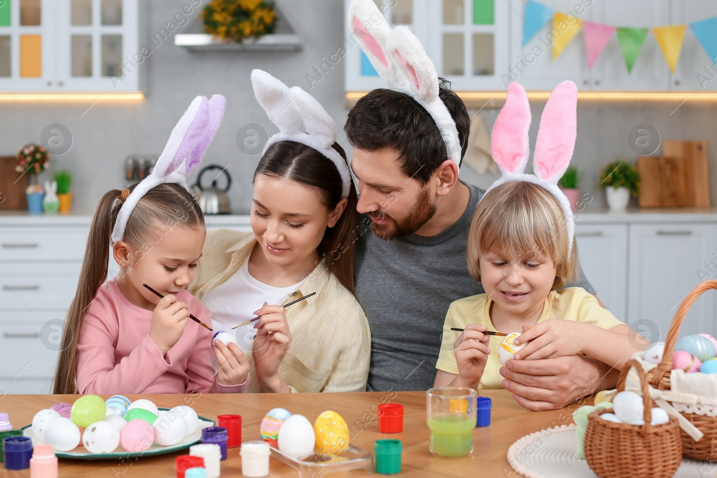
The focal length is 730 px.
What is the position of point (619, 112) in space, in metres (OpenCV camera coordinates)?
(1.43, -0.69, 4.03)

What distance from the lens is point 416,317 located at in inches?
72.3

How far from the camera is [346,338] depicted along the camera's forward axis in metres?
1.76

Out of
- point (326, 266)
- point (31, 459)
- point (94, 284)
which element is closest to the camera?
point (31, 459)

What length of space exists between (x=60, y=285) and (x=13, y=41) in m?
1.26

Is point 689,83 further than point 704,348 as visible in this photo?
Yes

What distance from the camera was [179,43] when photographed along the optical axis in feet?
12.2

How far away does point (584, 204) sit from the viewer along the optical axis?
3.95m

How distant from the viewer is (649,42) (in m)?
3.68

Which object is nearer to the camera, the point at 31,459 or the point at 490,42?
the point at 31,459

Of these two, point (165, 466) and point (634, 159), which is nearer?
point (165, 466)

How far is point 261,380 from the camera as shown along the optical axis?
1.60m

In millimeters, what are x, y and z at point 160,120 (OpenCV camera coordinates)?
(-1073, -643, 3971)

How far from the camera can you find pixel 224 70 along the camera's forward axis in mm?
3949

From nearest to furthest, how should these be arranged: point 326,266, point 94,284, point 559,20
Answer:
point 94,284, point 326,266, point 559,20

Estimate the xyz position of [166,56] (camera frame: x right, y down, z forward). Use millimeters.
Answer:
(-1031, -978, 3932)

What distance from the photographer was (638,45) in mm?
3631

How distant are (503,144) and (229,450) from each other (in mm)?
886

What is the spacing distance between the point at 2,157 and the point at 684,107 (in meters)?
3.73

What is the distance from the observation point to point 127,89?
3.73 metres

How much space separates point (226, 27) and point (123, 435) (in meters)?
3.01

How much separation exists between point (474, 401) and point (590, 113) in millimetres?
3275

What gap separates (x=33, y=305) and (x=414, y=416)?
2.71 meters
